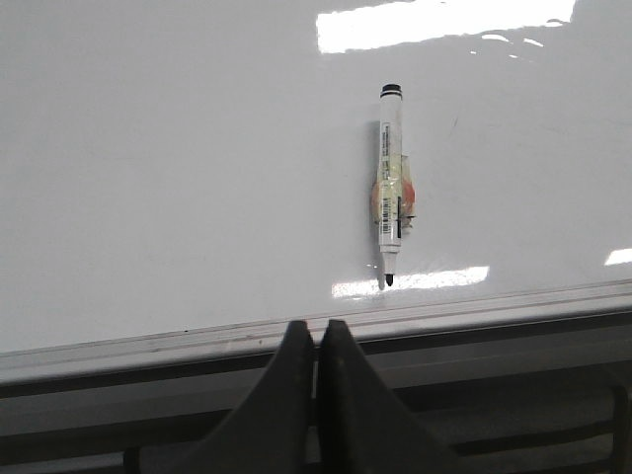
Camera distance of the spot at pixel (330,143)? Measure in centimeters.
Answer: Looks like 35.3 centimeters.
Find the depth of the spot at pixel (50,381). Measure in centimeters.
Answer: Somewhere near 31.4 centimeters.
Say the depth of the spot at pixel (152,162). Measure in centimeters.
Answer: Somewhere near 34.5 centimeters.
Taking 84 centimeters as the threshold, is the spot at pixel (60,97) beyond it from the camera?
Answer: No
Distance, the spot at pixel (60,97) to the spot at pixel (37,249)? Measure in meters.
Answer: The distance is about 0.109 meters.
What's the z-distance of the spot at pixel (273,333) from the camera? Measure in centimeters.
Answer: The camera is 32.4 centimeters from the spot at pixel (273,333).
